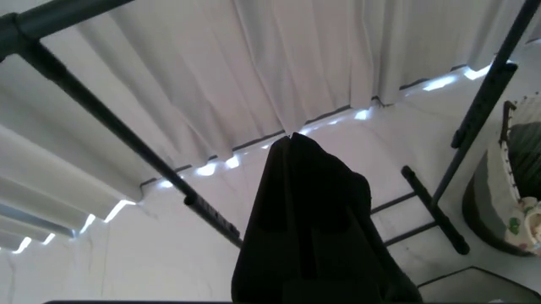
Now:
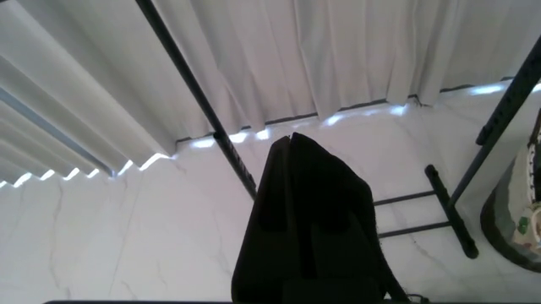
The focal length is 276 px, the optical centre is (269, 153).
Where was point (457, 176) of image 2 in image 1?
[434, 174]
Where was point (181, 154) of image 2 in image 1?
[148, 198]
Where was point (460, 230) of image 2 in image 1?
[447, 228]
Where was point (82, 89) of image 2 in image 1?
[17, 153]
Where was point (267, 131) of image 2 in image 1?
[236, 157]
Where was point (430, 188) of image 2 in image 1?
[411, 190]
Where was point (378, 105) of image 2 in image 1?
[343, 112]
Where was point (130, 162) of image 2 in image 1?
[92, 217]
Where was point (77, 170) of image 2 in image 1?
[29, 239]
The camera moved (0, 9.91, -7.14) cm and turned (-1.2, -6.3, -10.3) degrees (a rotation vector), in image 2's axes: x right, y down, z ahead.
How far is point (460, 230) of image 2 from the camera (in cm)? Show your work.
Match in image 1: (447, 228)
Lens distortion: small
Without the rotation = (447, 228) rotated by (1.2, 6.3, 10.3) degrees = (474, 263)
Disparity in y = 263 − 230 = 33 px
Pixels from centre = 263 − 153 = 110 px
Depth = (focal length × move down − pixels from centre × move ahead) / disparity = (276 × 9.91 − 110 × (-7.14)) / 33 = (2735.16 − (-785.4)) / 33 = 3520.56 / 33 = 106.7 cm
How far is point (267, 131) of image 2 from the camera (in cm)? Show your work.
Match in image 1: (236, 157)
Lens distortion: small
Without the rotation = (236, 157) rotated by (1.2, 6.3, 10.3) degrees = (267, 148)
Disparity in y = 148 − 131 = 17 px
Pixels from centre = 148 − 153 = -5 px
Depth = (focal length × move down − pixels from centre × move ahead) / disparity = (276 × 9.91 − (-5) × (-7.14)) / 17 = (2735.16 − 35.7) / 17 = 2699.46 / 17 = 158.8 cm
